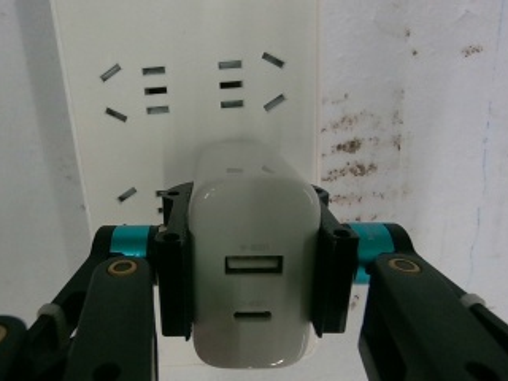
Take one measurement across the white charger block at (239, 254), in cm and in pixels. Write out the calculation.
Physical size ≈ 2.8 cm
Edge pixels: (194, 254), (315, 254)
Size in pixels = 315 - 194 = 121 px
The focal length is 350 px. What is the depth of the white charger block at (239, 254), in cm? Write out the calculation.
Depth = focal length · physical size / size in pixels = 350 · 2.8 / 121 = 8.1 cm
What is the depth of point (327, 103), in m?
0.145
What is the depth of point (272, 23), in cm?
11.1
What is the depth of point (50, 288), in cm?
16.7
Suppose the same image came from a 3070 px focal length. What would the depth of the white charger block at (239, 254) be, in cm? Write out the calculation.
Depth = focal length · physical size / size in pixels = 3070 · 2.8 / 121 = 71.0 cm
